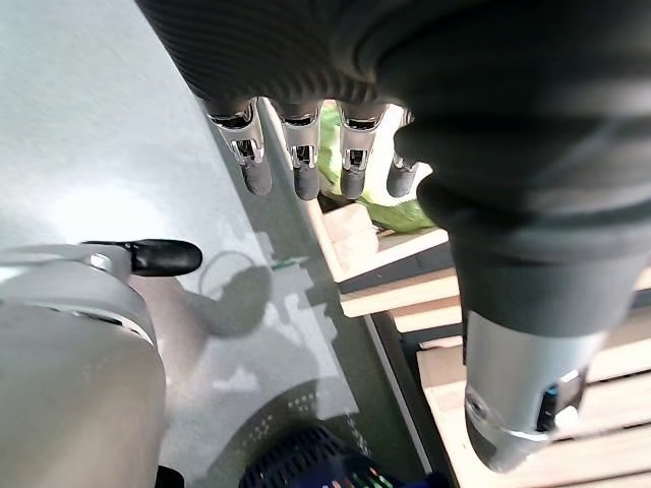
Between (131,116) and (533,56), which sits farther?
(131,116)

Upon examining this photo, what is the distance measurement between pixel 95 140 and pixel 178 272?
0.947ft

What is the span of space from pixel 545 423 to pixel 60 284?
12.34 inches

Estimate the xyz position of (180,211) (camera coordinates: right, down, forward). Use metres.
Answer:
(-0.305, -0.103, 0.638)

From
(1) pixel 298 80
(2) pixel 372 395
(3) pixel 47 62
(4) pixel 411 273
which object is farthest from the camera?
(2) pixel 372 395

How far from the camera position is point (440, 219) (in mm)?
64

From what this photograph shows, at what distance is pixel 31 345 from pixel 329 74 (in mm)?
182

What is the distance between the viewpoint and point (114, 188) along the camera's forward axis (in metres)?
0.597

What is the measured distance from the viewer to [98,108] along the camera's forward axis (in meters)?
0.581

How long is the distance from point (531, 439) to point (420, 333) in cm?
26.7

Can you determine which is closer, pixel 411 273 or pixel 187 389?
pixel 411 273

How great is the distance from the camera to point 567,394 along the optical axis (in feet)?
0.218

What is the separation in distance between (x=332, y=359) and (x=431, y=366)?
47.2cm

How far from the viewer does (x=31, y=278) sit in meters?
0.251

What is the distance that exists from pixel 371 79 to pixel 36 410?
163 millimetres

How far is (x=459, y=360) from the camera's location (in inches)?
12.23

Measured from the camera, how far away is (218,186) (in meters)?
0.663

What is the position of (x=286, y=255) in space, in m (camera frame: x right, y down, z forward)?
(-0.106, -0.017, 0.717)

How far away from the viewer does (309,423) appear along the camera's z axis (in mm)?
746

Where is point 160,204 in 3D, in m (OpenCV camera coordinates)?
(-0.338, -0.114, 0.624)

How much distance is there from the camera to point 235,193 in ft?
2.217

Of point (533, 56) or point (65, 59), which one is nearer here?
point (533, 56)

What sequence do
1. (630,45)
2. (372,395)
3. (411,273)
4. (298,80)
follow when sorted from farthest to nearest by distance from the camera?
(372,395) > (411,273) > (298,80) > (630,45)
